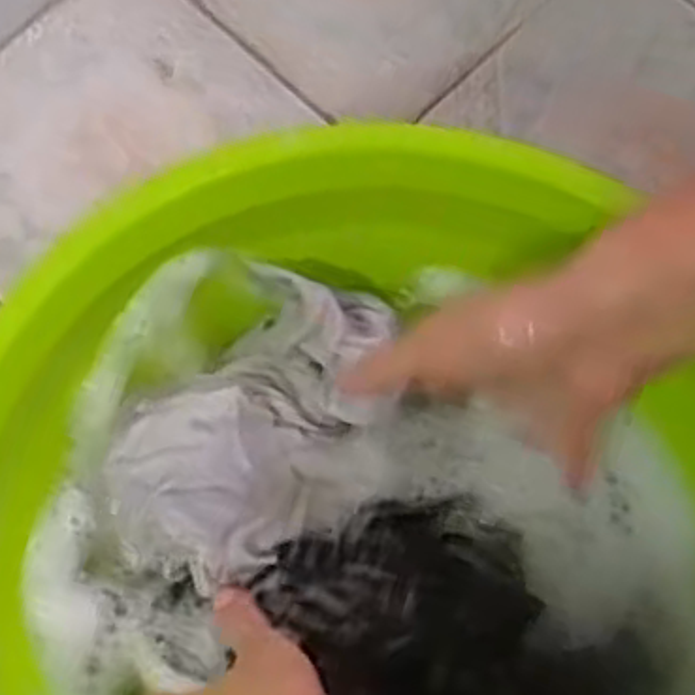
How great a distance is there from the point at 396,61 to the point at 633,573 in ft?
1.07

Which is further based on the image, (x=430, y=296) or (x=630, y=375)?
(x=430, y=296)

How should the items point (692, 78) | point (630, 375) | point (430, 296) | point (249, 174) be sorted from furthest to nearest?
point (692, 78), point (430, 296), point (249, 174), point (630, 375)

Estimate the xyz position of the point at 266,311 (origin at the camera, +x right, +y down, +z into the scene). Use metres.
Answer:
(-0.041, -0.017, 0.572)

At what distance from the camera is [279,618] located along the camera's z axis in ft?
1.58

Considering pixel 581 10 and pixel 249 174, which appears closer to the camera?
pixel 249 174

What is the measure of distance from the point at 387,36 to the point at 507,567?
0.33 metres

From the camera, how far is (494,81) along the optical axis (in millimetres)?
676

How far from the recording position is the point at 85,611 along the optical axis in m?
0.51

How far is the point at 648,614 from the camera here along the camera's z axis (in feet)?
1.74

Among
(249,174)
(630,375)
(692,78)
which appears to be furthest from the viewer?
(692,78)

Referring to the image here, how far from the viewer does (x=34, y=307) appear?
1.507 ft

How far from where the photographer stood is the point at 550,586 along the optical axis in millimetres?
528

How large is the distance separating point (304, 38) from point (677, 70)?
217 millimetres

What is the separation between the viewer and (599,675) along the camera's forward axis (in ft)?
1.66

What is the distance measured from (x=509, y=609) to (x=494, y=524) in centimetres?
4.6

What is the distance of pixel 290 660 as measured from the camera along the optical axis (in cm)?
44.5

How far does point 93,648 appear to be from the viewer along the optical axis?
504 mm

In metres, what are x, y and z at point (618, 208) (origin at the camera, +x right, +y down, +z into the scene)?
(0.113, -0.058, 0.493)

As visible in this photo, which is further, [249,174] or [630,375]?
[249,174]

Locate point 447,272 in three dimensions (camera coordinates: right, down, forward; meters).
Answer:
(0.047, -0.036, 0.556)

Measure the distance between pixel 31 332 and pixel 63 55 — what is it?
26.1 centimetres

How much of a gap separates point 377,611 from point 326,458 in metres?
0.09
